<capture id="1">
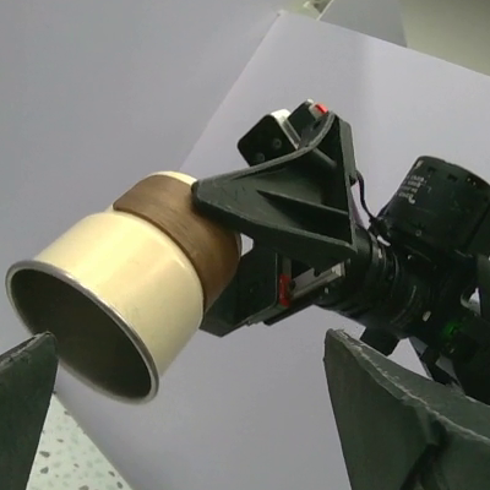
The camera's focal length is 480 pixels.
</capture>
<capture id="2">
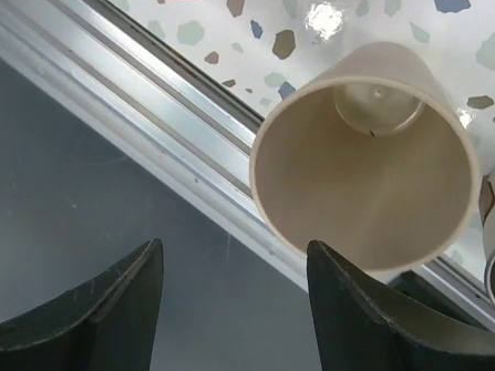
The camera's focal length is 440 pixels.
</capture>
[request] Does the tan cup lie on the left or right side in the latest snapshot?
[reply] right
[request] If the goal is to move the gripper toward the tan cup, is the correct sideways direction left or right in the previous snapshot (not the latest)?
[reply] left
